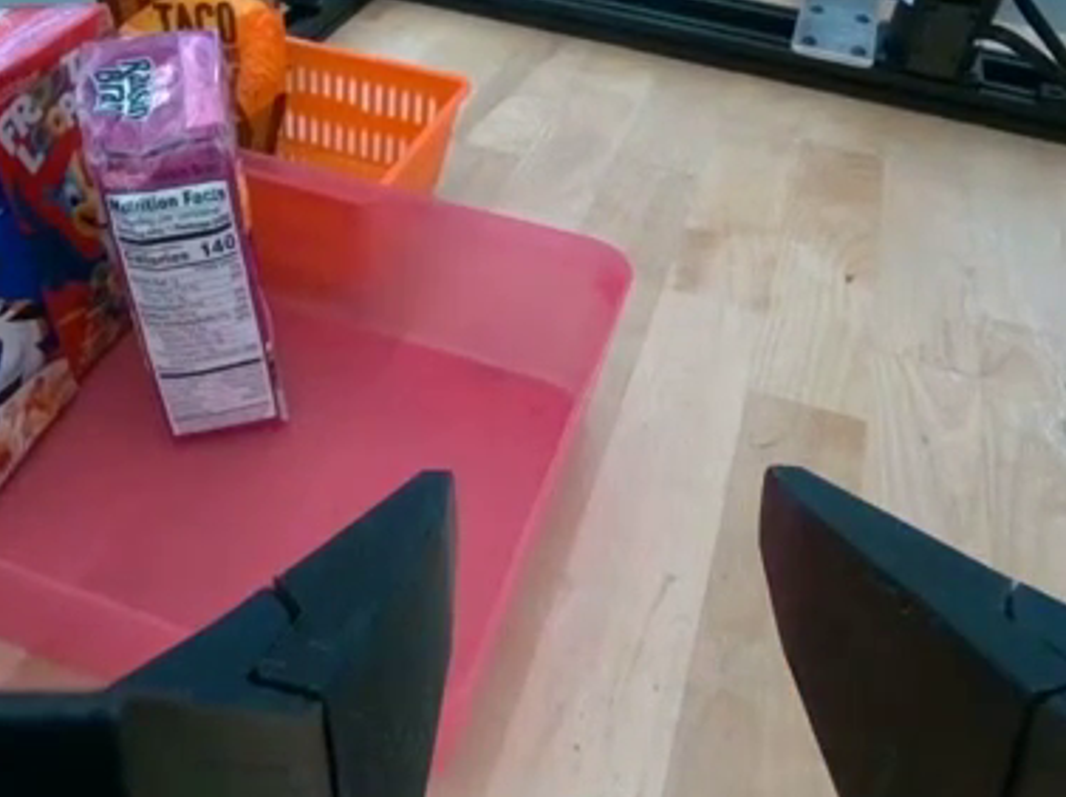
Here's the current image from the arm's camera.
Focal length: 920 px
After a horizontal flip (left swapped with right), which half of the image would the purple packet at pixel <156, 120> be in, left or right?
right
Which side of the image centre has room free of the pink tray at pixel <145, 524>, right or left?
right
